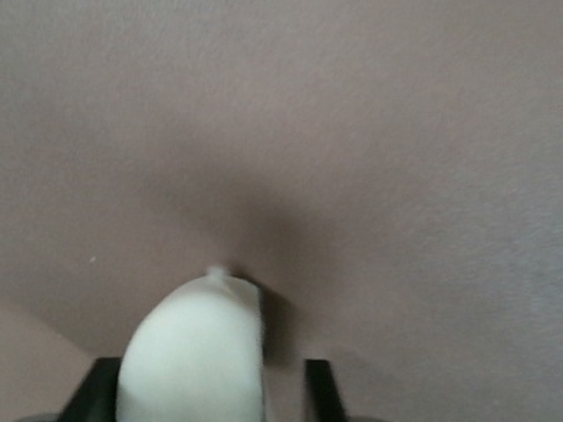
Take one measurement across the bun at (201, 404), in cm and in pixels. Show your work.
Real size: about 3.6 cm
Edge pixels: (117, 414), (262, 398)
Size in pixels = sqrt((262 - 117)^2 + (414 - 398)^2) = 146 px
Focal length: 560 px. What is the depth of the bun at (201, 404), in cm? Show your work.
Depth = focal length * real size / size in pixels = 560 * 3.6 / 146 = 13.8 cm
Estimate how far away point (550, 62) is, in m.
0.151
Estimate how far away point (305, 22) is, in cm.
15.4
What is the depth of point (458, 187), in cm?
16.0
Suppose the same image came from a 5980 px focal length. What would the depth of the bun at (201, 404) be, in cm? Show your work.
Depth = focal length * real size / size in pixels = 5980 * 3.6 / 146 = 147.5 cm
